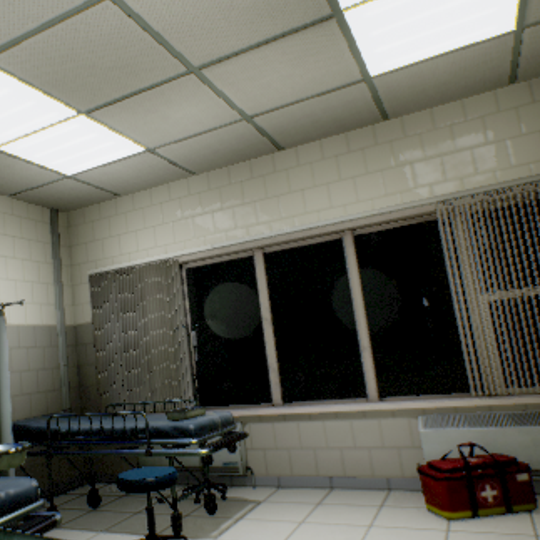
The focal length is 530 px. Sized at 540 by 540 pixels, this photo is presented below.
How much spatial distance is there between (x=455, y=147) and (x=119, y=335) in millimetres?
3874

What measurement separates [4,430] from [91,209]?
3.18m

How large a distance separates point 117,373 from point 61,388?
724mm

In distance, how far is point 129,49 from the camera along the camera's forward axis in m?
3.31

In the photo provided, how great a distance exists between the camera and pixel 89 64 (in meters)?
3.38

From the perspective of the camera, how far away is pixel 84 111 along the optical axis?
3981mm

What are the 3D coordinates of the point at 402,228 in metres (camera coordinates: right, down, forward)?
(1.17, -0.40, 5.34)

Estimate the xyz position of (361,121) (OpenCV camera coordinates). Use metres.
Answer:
(0.78, -1.38, 5.17)

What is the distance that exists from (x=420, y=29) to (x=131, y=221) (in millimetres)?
3670

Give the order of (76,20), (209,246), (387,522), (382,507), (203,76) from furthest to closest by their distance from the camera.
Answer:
1. (209,246)
2. (382,507)
3. (387,522)
4. (203,76)
5. (76,20)

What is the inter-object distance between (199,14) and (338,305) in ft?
10.4

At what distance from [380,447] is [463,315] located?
4.50ft

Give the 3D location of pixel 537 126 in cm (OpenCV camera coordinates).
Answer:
(212, -119, 490)

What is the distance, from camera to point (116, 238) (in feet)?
20.3

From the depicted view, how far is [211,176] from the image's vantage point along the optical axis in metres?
5.85

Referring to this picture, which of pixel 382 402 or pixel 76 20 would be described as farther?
pixel 382 402

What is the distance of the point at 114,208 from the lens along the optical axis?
6241 millimetres

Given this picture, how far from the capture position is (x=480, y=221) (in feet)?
15.8

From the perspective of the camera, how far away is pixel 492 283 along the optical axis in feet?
16.6

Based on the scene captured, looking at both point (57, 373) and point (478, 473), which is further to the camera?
point (57, 373)

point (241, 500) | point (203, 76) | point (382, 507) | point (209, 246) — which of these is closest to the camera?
point (203, 76)

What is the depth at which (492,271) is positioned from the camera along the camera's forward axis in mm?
4774

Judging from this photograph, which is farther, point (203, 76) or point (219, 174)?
point (219, 174)
